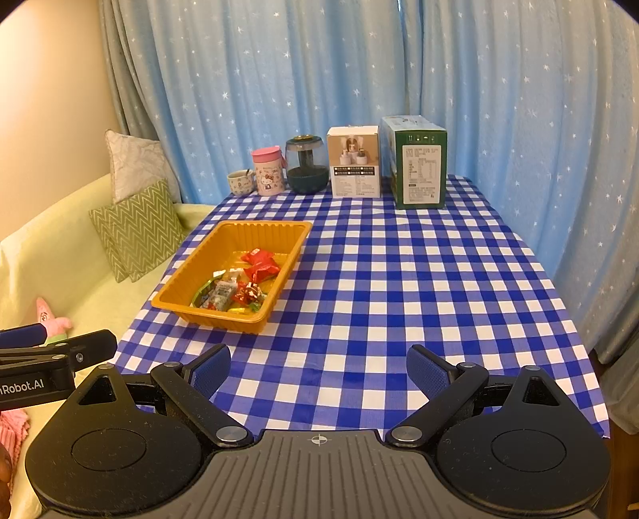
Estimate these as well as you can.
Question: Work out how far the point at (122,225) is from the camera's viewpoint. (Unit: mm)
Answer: 1148 millimeters

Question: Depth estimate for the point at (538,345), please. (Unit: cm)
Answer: 35.7 centimeters

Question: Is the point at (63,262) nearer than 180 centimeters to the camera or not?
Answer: Yes

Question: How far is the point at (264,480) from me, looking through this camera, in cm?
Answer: 4.4 centimeters

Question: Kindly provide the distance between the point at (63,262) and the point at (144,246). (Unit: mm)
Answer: 438 millimeters

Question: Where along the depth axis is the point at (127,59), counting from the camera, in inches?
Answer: 40.7 inches

